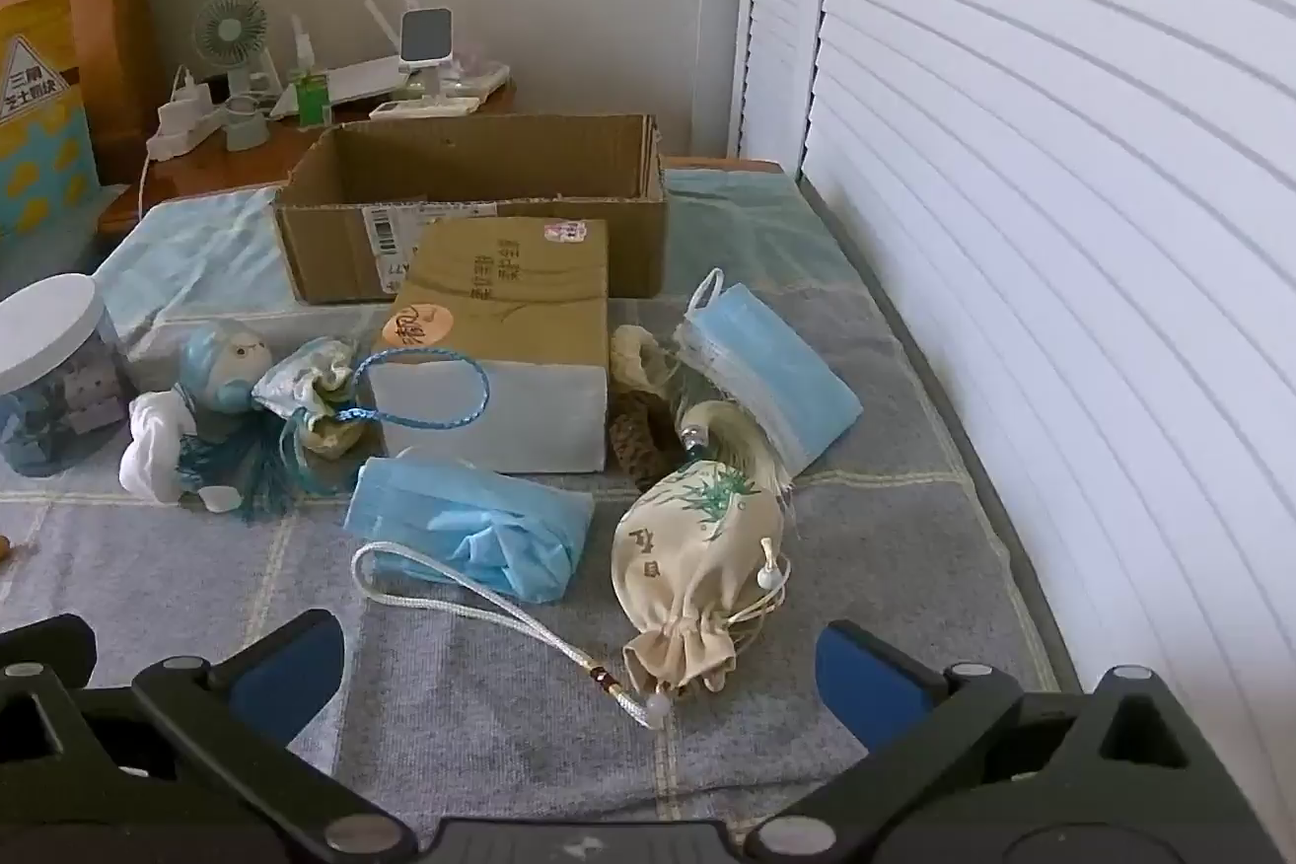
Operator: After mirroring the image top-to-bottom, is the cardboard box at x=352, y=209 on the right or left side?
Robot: left
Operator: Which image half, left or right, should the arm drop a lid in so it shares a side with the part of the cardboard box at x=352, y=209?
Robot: left
